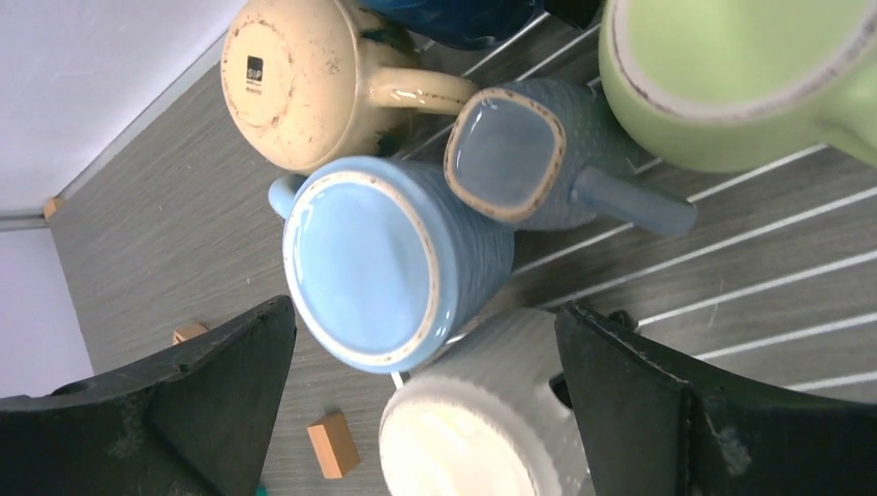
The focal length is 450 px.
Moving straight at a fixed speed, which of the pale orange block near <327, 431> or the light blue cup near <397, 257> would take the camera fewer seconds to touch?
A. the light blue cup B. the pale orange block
A
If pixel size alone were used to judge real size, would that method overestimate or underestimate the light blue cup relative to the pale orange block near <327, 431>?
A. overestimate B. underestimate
A
